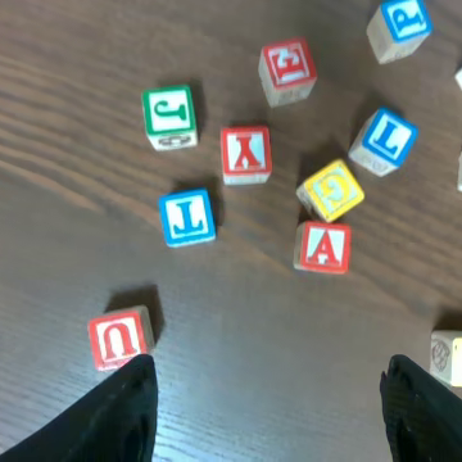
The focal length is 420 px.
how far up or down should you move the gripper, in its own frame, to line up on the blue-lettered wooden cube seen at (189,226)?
37 millimeters down
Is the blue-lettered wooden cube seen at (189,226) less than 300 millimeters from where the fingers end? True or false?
True
